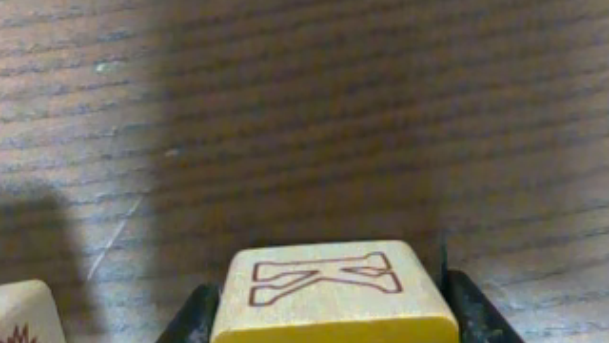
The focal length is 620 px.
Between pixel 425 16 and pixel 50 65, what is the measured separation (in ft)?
0.202

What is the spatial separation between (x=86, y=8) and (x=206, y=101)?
0.081 ft

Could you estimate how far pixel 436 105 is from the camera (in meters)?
0.099

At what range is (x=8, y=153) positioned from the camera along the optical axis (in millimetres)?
104

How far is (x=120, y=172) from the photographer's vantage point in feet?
0.341

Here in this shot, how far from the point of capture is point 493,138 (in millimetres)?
99

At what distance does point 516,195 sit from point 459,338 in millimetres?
33

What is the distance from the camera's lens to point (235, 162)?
0.102m

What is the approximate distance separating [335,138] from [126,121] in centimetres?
3.5

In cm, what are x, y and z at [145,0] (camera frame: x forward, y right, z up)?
(9.8, -2.6, 2.8)

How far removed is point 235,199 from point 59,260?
32 mm

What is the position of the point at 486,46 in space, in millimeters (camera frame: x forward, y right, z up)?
(96, 29, 20)

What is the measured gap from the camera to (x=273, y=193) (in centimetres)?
10.3

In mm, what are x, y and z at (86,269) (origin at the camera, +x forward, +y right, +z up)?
(107, -37, -16)

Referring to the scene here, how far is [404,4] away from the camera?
9.6 cm

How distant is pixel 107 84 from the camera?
0.332ft

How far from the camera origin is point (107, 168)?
0.104 m
